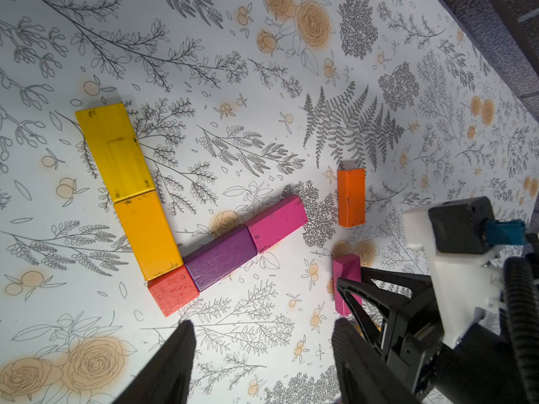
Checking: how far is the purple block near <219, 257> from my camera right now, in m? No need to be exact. The purple block near <219, 257> sits about 0.20 m away.
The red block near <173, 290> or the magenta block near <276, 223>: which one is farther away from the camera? It's the magenta block.
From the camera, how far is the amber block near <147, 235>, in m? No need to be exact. 0.17 m, roughly.
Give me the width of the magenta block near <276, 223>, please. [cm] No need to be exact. roughly 3 cm
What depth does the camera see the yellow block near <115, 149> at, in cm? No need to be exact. 16 cm, roughly.
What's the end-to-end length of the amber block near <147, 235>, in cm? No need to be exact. It's 6 cm long.
